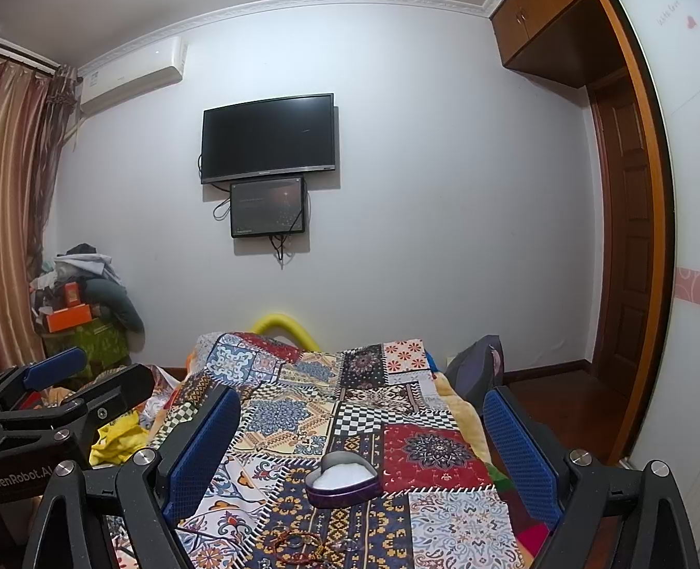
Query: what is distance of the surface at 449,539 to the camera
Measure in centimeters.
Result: about 25.4 centimeters
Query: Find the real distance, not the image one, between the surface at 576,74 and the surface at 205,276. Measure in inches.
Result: about 103.7 inches
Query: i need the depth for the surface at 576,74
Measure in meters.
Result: about 1.330 meters
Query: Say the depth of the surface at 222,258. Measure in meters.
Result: about 1.652 meters
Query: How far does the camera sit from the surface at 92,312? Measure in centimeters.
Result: about 134.0 centimeters
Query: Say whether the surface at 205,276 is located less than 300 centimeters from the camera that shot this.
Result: yes
